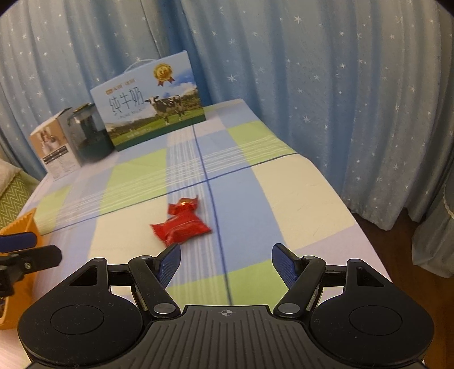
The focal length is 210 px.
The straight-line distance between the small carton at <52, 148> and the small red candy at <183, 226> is 0.549 m.
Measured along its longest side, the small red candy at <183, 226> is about 0.059 m.
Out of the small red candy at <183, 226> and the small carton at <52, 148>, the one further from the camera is the small carton.
